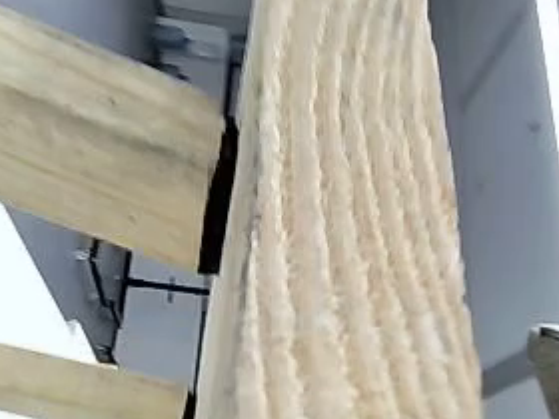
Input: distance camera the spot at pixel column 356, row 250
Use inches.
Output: 3.0 in.
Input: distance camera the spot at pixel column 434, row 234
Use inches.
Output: 3.2 in.
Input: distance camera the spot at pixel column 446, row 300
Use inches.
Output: 2.9 in.
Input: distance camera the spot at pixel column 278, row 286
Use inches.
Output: 2.7 in.
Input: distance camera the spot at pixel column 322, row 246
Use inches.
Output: 2.9 in.
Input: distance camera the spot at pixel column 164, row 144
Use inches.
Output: 4.3 in.
